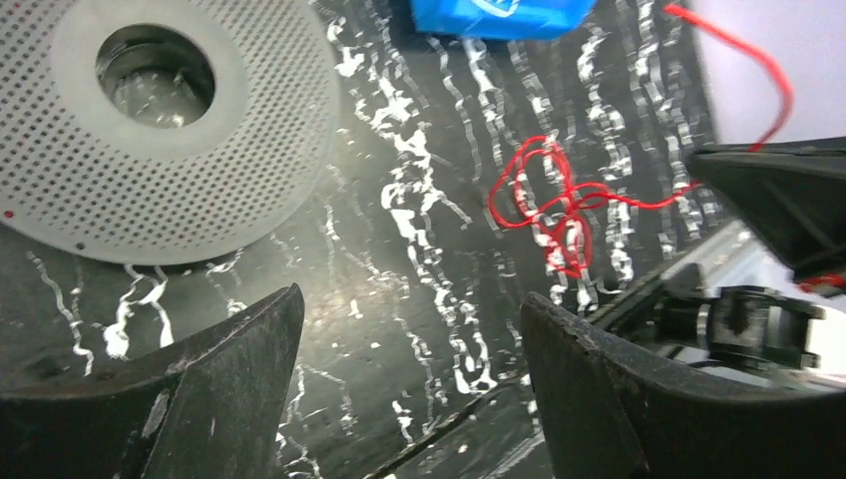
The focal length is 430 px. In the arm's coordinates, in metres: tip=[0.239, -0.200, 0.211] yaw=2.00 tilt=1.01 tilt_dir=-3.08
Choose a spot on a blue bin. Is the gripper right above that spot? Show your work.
Blue bin: pixel (483, 19)
Going straight down, the gripper lands at: (276, 275)
Offset right in the picture ≈ 0.145 m
Offset up in the picture ≈ 0.206 m
Picture right, in the arm's axes = (cos(yaw), sin(yaw)) = (cos(2.00), sin(2.00)) = (-0.416, 0.909)
Picture up, in the arm's axes = (-sin(yaw), cos(yaw)) = (-0.909, -0.416)
Move = offset right × picture right + offset up × picture up = 0.145 × (-0.416, 0.909) + 0.206 × (-0.909, -0.416) = (-0.248, 0.046) m
Target = tip + move = (0.239, -0.200) + (-0.248, 0.046) = (-0.009, -0.154) m
Distance to move = √((-0.248)² + 0.046²) = 0.252 m
Lined up (within 0.02 m)? 0.252 ≥ 0.02, so no
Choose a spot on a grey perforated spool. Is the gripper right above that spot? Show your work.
Grey perforated spool: pixel (128, 190)
Going straight down, the gripper lands at: (276, 275)
Offset right in the picture ≈ -0.091 m
Offset up in the picture ≈ 0.047 m
Picture right, in the arm's axes = (cos(yaw), sin(yaw)) = (cos(2.00), sin(2.00)) = (-0.416, 0.909)
Picture up, in the arm's axes = (-sin(yaw), cos(yaw)) = (-0.909, -0.416)
Move = offset right × picture right + offset up × picture up = -0.091 × (-0.416, 0.909) + 0.047 × (-0.909, -0.416) = (-0.005, -0.102) m
Target = tip + move = (0.239, -0.200) + (-0.005, -0.102) = (0.234, -0.302) m
Distance to move = √((-0.005)² + (-0.102)²) = 0.102 m
Lined up (within 0.02 m)? 0.102 ≥ 0.02, so no
